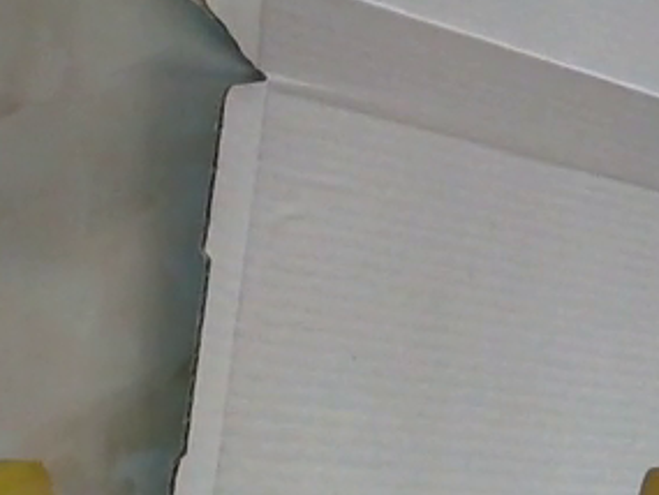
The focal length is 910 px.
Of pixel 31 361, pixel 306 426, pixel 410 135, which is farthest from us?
pixel 410 135

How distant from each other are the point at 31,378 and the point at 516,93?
0.15 meters

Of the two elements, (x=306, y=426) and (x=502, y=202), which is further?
(x=502, y=202)

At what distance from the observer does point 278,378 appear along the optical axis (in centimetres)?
20.9

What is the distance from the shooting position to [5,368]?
7.22 inches

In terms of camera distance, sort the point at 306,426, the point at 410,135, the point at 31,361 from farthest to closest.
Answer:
the point at 410,135, the point at 306,426, the point at 31,361

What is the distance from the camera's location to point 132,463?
0.19m

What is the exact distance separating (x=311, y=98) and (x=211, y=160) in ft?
0.10

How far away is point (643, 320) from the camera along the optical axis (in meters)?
0.26

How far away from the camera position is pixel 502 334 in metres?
0.24

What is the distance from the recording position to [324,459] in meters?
0.21

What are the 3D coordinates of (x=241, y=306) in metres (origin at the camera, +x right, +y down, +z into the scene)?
(-0.020, 0.013, 0.207)

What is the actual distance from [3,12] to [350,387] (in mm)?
114

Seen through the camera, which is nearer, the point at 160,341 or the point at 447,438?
the point at 160,341

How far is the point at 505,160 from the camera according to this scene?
0.805ft

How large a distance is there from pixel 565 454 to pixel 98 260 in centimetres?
13.1

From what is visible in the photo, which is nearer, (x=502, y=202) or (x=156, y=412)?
(x=156, y=412)

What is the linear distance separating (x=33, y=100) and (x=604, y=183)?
15.8 cm

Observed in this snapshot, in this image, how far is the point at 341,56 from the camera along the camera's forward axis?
226mm

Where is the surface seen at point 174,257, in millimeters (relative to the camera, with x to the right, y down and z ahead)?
(-34, 2, 201)

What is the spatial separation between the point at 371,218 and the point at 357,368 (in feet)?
0.12

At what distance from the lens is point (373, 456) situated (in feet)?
0.71

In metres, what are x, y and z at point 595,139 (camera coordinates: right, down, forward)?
(0.077, -0.031, 0.261)
